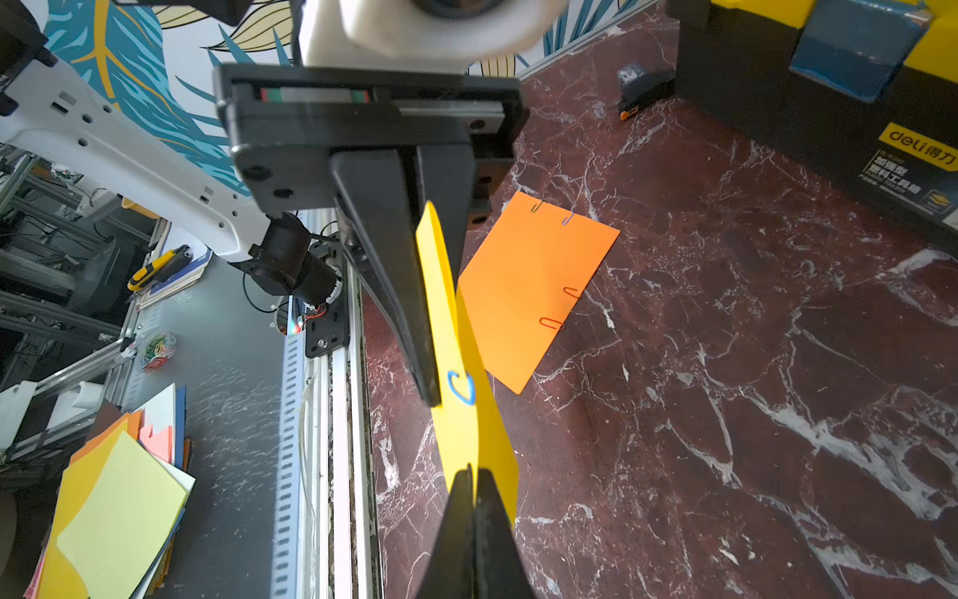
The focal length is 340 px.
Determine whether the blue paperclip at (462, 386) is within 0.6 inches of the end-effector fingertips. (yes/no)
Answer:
no
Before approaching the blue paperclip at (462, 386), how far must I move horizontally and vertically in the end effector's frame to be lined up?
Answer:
left by 0.1 inches, then up by 0.9 inches
